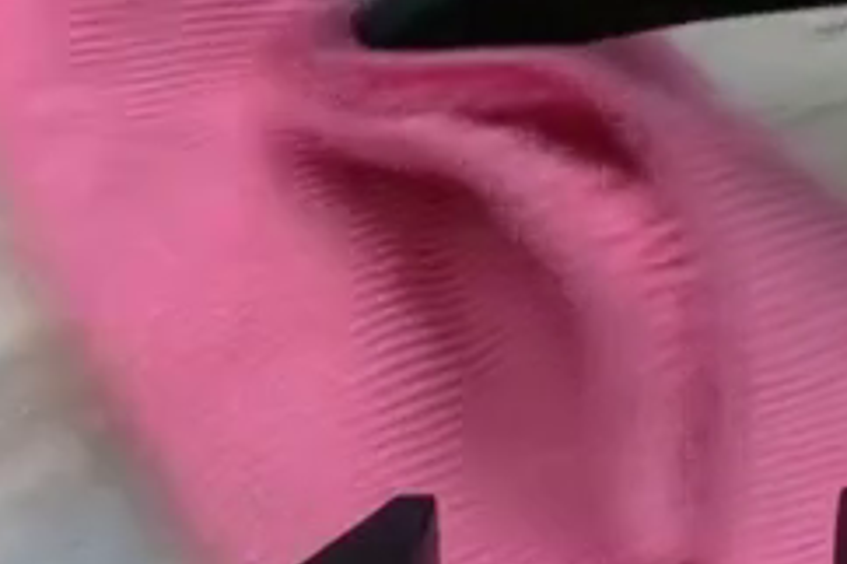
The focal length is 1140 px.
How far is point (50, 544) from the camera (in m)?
0.14
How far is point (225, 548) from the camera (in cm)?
14.1
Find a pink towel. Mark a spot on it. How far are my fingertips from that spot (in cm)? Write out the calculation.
Where the fingertips would meet: pixel (633, 543), depth ≈ 11.0 cm
Pink towel: pixel (474, 278), depth ≈ 15.7 cm
Forward = object depth - fingertip depth = 15.7 - 11.0 = 4.7 cm
Right of the fingertips ≈ -1.8 cm
Down from the fingertips ≈ -2.8 cm
Total distance = √(forward² + right² + down²) = √(4.7² + (-1.8)² + (-2.8)²) = 5.8 cm
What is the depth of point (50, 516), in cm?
14.1
